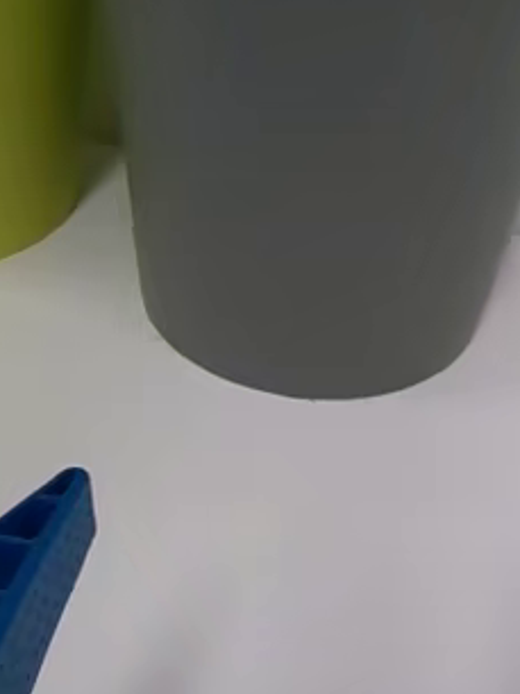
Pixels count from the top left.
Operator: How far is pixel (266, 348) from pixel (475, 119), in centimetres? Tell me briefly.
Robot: The distance separating pixel (266, 348) and pixel (475, 119) is roughly 11.9 centimetres.
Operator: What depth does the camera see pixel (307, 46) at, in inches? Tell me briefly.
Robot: The camera is separated from pixel (307, 46) by 10.3 inches.
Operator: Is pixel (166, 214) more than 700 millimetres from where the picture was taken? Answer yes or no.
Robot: no
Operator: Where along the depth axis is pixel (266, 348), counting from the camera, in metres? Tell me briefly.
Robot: In this image, the depth of pixel (266, 348) is roughly 0.346 metres.
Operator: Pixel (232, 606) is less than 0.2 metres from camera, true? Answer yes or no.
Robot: no
